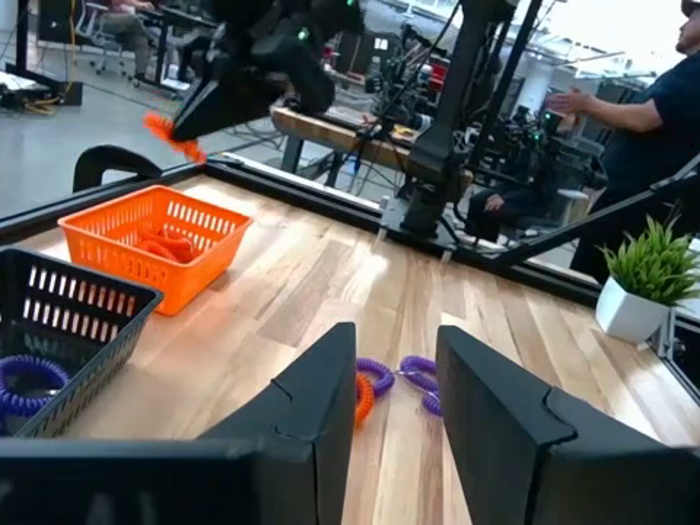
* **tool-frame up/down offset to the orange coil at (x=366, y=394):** 6.1 inches down
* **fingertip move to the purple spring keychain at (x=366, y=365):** 0.3 inches left, then 6.3 inches down, then 10.0 inches forward
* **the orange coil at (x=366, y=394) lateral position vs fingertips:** 0.3 inches left
